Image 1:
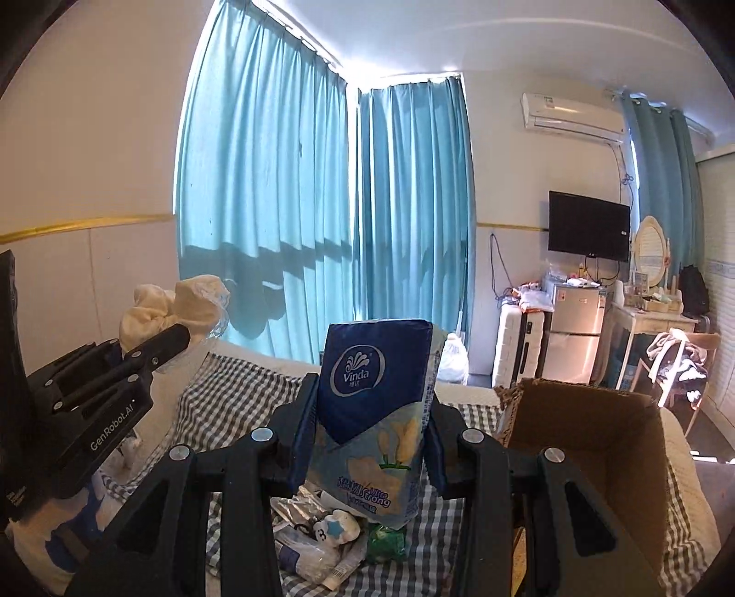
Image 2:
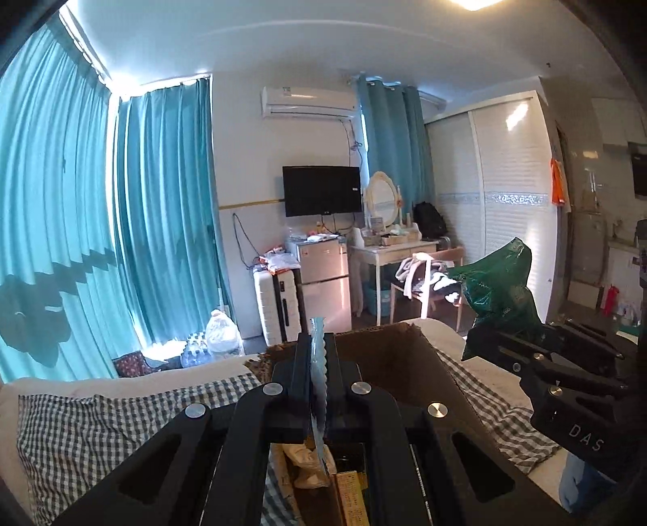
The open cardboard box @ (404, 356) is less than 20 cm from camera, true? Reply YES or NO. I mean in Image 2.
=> NO
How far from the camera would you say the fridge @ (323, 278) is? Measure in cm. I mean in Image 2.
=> 191.8 cm
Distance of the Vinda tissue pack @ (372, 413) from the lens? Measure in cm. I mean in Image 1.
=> 8.9 cm
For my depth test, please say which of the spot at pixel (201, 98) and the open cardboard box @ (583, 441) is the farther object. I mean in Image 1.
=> the spot at pixel (201, 98)
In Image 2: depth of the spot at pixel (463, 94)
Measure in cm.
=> 207.4 cm
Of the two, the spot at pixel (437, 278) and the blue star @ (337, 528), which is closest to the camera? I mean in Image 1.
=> the blue star @ (337, 528)
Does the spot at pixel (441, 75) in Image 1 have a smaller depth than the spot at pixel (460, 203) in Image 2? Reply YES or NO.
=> YES
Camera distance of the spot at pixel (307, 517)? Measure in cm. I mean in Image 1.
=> 34.5 cm
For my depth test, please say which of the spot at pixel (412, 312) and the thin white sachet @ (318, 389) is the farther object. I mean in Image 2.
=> the spot at pixel (412, 312)
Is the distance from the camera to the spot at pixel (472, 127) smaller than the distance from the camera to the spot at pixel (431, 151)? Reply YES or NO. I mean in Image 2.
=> YES
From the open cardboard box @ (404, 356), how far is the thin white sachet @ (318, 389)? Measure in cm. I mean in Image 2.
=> 31.9 cm
